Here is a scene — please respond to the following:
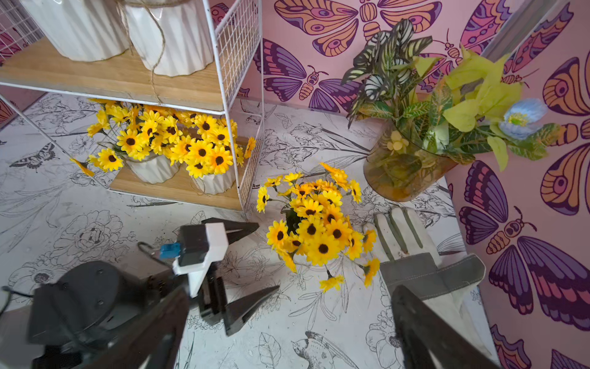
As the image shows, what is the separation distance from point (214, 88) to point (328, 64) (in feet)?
1.346

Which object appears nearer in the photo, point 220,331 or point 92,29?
point 92,29

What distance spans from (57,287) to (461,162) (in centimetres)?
49.4

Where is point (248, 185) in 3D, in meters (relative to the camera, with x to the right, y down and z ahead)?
(-0.090, 0.009, 0.452)

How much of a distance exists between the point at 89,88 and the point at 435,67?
0.687 meters

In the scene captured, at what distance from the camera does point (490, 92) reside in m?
0.307

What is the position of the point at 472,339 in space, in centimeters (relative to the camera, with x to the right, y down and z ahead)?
(30.6, 24.8, 34.7)

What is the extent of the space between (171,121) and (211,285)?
0.770 ft

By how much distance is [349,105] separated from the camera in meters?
0.637

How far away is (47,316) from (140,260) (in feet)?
0.701

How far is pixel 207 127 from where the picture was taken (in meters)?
0.348

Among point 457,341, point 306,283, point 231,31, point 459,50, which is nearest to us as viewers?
point 457,341

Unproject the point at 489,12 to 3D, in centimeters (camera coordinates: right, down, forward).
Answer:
(41.6, -32.6, 42.8)

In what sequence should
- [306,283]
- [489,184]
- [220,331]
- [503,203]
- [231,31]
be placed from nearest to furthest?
1. [231,31]
2. [220,331]
3. [306,283]
4. [503,203]
5. [489,184]

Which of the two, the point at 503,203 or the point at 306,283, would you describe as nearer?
the point at 306,283

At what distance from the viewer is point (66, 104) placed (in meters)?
0.571

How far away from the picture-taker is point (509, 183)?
0.405 meters

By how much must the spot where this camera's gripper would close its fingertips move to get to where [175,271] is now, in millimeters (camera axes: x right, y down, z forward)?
(-124, 40, 130)

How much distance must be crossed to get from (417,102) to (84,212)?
2.134 feet

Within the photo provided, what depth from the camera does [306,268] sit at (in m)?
0.392

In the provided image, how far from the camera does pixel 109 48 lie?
0.266 meters

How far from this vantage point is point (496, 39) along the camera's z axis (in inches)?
17.75

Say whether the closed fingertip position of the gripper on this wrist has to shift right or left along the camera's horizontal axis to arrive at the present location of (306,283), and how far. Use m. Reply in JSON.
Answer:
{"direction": "right", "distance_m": 0.030}

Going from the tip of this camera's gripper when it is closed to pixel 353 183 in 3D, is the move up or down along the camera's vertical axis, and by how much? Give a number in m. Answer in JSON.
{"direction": "up", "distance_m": 0.047}

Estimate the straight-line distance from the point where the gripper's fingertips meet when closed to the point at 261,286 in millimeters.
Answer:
308

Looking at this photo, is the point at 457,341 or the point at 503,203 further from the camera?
the point at 503,203

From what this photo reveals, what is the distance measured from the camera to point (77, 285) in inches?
7.55
